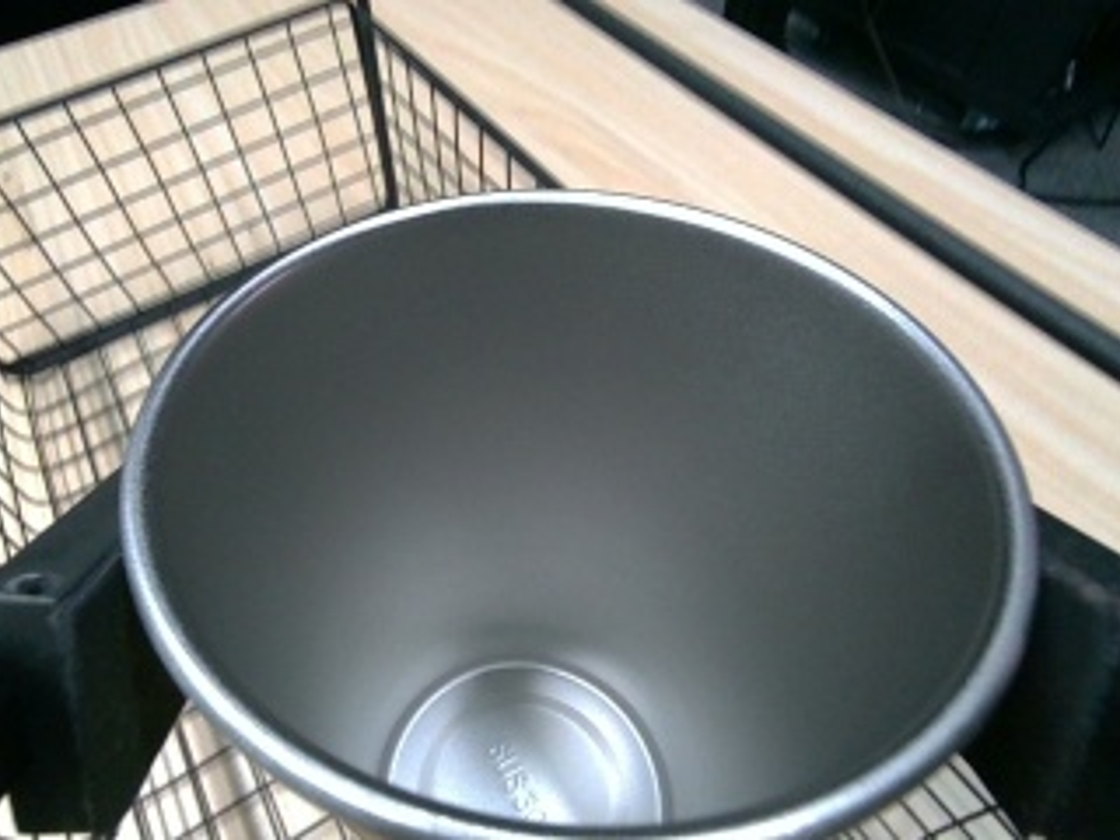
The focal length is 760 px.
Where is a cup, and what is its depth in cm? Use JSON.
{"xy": [579, 526], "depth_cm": 11.2}
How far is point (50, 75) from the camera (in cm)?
36.3
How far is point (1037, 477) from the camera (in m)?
0.196
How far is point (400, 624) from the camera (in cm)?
10.9
